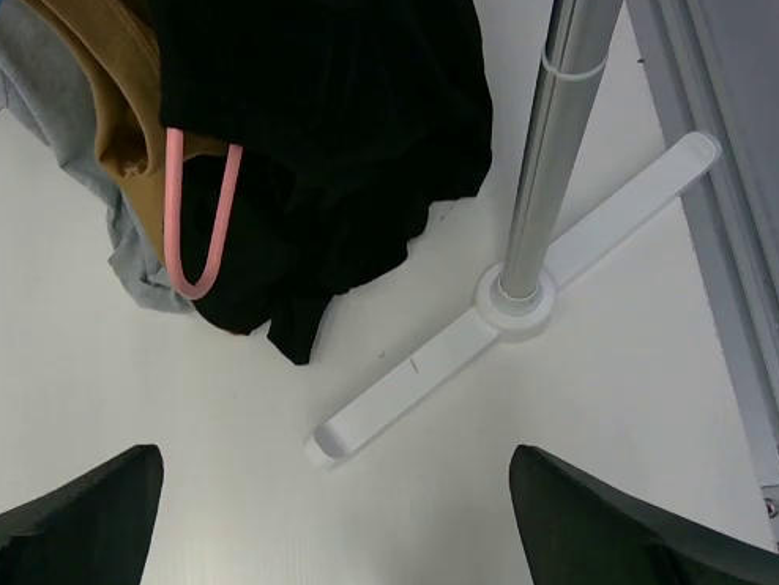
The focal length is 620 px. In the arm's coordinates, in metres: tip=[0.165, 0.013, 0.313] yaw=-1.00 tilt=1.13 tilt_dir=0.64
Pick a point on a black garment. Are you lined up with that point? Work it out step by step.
Black garment: pixel (354, 98)
Where the gripper would land, going straight down: (406, 514)
Offset right in the image ~ -0.008 m
Offset up in the image ~ 0.202 m
Image right, in the arm's axes = (cos(yaw), sin(yaw)) = (cos(-1.00), sin(-1.00)) = (0.540, -0.841)
Image up, in the arm's axes = (-sin(yaw), cos(yaw)) = (0.841, 0.540)
Move = offset right * image right + offset up * image up = -0.008 * (0.540, -0.841) + 0.202 * (0.841, 0.540) = (0.166, 0.116) m
Goal = tip + move = (0.165, 0.013) + (0.166, 0.116) = (0.331, 0.129) m
Length of the move = sqrt(0.166**2 + 0.116**2) = 0.203 m
Lined up (within 0.02 m)? 0.203 >= 0.02, so no
